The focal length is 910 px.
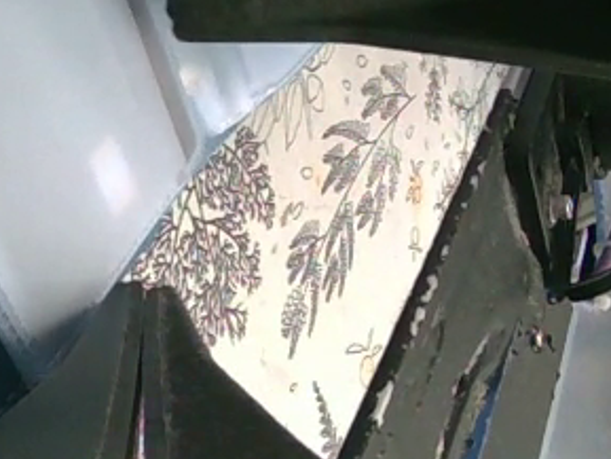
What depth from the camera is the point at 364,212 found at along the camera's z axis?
24.5 cm

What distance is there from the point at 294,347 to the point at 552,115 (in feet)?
0.75

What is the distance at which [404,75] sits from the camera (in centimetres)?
27.5

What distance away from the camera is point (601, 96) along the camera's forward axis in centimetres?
41.4

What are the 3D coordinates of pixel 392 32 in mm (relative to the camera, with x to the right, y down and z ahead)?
(13, -31, 148)

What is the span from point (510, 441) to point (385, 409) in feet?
0.36

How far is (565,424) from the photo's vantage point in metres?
0.42

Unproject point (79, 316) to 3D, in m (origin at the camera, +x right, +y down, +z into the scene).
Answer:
(-0.034, 0.013, 0.133)

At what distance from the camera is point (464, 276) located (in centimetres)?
31.1

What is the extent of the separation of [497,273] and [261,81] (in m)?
0.19

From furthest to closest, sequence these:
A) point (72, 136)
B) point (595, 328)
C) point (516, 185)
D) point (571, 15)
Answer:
1. point (595, 328)
2. point (516, 185)
3. point (571, 15)
4. point (72, 136)

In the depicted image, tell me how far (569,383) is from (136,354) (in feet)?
1.18

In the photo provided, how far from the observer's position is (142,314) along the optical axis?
0.13m

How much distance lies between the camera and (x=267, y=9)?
0.14 m

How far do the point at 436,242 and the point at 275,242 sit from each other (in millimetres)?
106

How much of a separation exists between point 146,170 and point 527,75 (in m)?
0.28

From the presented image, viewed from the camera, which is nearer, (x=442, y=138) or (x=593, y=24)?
(x=593, y=24)

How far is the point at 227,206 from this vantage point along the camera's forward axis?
0.18 meters

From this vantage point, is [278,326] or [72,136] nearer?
[72,136]

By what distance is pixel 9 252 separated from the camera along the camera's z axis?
0.12 meters

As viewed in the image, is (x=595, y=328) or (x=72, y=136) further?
(x=595, y=328)

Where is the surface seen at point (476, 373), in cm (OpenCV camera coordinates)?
(5.6, 4.8, 32.1)

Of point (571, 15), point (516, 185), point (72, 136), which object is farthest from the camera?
point (516, 185)
